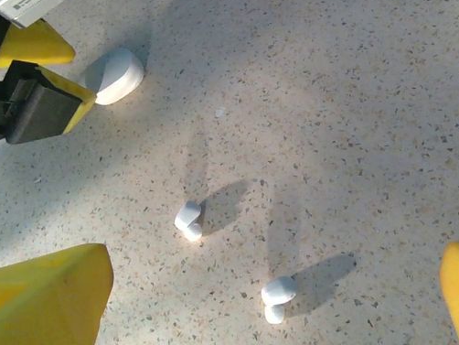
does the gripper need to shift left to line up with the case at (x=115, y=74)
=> yep
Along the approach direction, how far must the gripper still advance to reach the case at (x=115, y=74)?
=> around 9.3 in
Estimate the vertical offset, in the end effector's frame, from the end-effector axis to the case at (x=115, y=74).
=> down by 1.0 in
